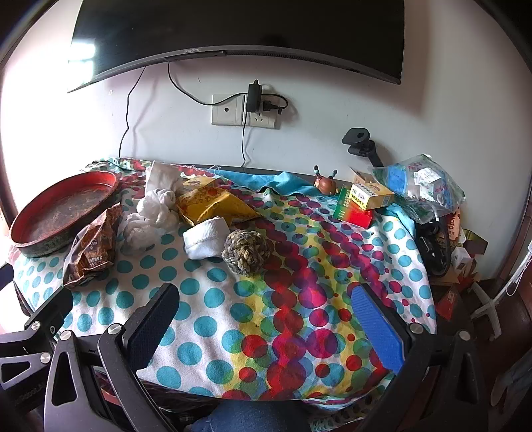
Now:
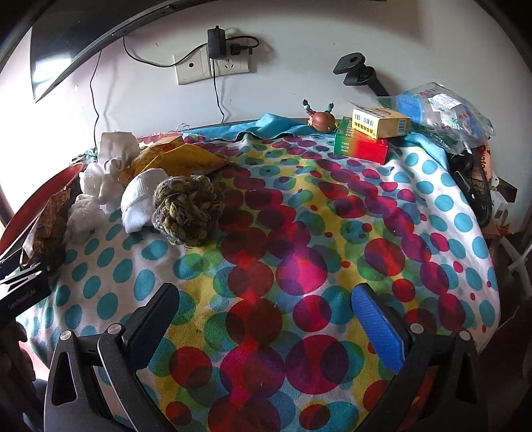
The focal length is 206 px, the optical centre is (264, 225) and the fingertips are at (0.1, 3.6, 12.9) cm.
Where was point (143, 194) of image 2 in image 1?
[213, 235]
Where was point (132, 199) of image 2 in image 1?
[203, 237]
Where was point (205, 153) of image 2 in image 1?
[244, 206]
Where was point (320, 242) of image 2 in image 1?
[322, 281]
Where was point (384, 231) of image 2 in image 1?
[359, 277]
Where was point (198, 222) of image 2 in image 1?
[258, 263]
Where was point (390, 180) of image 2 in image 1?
[369, 242]
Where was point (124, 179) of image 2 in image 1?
[176, 211]
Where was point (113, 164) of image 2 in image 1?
[168, 197]
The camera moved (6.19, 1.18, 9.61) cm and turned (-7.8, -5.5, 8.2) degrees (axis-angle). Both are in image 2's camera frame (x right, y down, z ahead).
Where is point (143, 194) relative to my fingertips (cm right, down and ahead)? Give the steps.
Same point in image 1: (213, 235)
Lens distortion: too large to triangulate
Estimated depth: about 14.6 cm
Right of the camera: about -10.0 cm
Down from the camera: about -2.6 cm
From the fingertips = (right, down, depth) - fingertips = (-10.0, -2.6, 14.6) - (0.1, 3.6, 12.9) = (-10.1, -6.2, 1.7) cm
Would closing now pinch that exact spot? no
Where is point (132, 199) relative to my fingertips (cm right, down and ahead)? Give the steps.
Same point in image 1: (203, 237)
Lens distortion: too large to triangulate
Estimated depth: about 14.5 cm
Right of the camera: about -11.0 cm
Down from the camera: about -2.2 cm
From the fingertips = (right, down, depth) - fingertips = (-11.0, -2.2, 14.5) - (0.1, 3.6, 12.9) = (-11.1, -5.8, 1.6) cm
Would closing now pinch that exact spot? no
